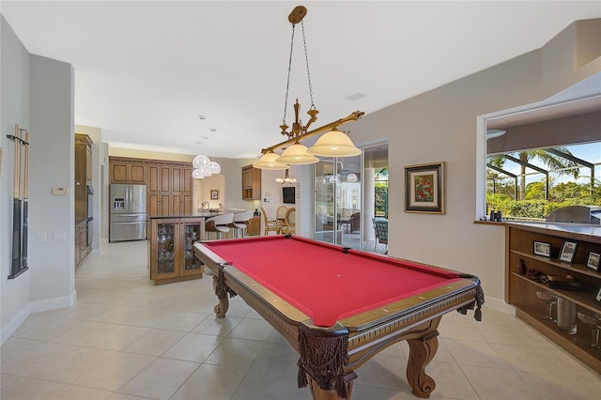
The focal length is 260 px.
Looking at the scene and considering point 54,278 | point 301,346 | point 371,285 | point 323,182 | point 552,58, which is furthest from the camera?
point 323,182

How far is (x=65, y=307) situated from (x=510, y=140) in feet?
21.2

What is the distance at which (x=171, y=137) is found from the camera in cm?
659

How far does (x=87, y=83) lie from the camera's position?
11.5ft

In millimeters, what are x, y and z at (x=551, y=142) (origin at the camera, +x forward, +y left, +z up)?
(3828, -3721, 855)

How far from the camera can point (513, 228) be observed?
2.91 metres

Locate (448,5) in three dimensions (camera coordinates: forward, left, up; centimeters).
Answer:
(212, -121, 160)

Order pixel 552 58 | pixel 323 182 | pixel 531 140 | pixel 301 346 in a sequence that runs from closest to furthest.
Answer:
pixel 301 346 < pixel 552 58 < pixel 531 140 < pixel 323 182

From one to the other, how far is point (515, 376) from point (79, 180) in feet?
21.7

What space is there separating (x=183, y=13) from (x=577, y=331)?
14.8 feet

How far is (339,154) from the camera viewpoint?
2297 mm

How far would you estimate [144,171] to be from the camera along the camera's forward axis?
789 cm

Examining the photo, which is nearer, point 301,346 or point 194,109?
point 301,346

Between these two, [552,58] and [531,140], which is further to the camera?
[531,140]

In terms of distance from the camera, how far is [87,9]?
7.08 feet

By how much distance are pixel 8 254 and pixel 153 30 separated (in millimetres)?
2539

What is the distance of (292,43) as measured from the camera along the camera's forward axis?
2607mm

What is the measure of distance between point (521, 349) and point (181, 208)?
860 cm

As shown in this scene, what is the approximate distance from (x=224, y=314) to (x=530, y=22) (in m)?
4.13

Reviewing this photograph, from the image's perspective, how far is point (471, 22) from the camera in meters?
2.31

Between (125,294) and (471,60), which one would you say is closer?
(471,60)

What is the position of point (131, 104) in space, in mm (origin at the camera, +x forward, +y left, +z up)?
(4293, 2800, 1583)

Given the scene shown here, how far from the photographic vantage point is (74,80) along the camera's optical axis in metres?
3.30
